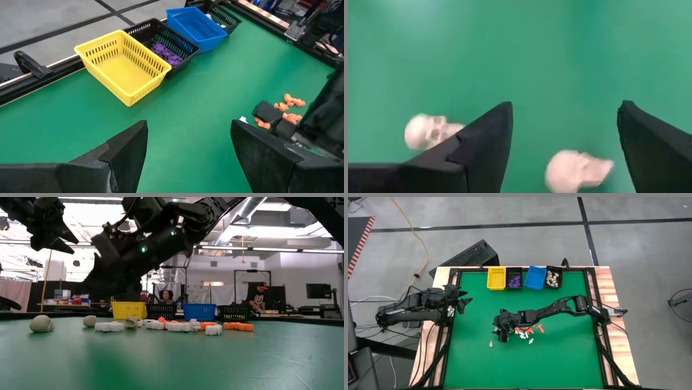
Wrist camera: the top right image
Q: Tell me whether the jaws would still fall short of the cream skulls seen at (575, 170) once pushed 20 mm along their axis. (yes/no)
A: no
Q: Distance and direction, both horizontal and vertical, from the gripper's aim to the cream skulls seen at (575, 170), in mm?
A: right by 8 mm, down by 38 mm
